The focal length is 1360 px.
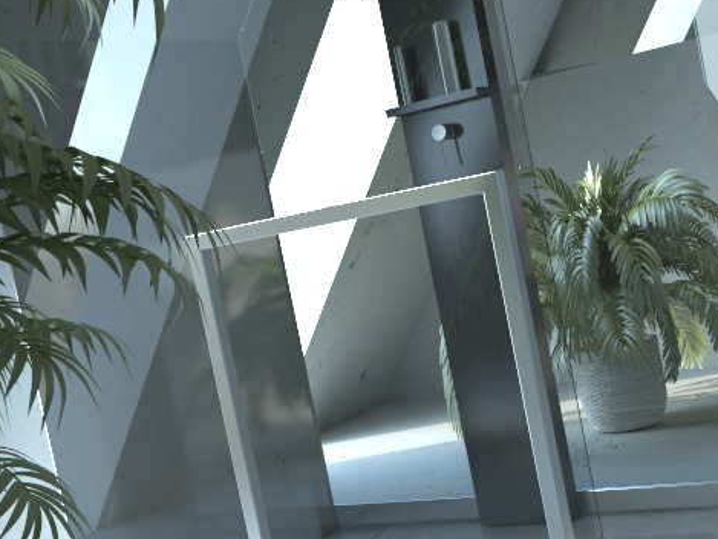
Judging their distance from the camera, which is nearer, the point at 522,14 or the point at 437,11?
the point at 437,11

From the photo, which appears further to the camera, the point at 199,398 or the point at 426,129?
the point at 199,398

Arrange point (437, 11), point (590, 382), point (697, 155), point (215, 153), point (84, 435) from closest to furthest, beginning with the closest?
point (437, 11)
point (215, 153)
point (84, 435)
point (697, 155)
point (590, 382)

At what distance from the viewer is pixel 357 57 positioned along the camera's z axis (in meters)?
2.37

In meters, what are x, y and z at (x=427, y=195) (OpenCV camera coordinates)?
(0.11, -0.12, 2.19)

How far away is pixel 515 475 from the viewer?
233 cm

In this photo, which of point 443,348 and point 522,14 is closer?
point 443,348

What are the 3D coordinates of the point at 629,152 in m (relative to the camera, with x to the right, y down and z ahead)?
(0.63, -0.27, 3.19)

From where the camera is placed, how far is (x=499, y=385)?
7.60 ft

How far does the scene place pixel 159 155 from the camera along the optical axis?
262 cm

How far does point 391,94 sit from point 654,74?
1.01 meters

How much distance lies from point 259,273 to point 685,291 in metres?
1.13

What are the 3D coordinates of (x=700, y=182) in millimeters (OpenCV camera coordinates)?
(772, -194, 3119)

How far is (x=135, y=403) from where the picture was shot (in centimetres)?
275

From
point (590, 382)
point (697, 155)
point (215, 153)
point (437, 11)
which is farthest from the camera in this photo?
point (590, 382)

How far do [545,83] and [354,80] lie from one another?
1.01 meters

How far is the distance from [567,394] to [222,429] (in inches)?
28.7

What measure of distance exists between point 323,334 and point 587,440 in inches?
43.4

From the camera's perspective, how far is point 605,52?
3190 mm

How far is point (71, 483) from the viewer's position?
2872mm

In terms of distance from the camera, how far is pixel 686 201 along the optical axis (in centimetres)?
314

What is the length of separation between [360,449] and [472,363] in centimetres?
29

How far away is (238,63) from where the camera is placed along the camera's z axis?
8.21 ft
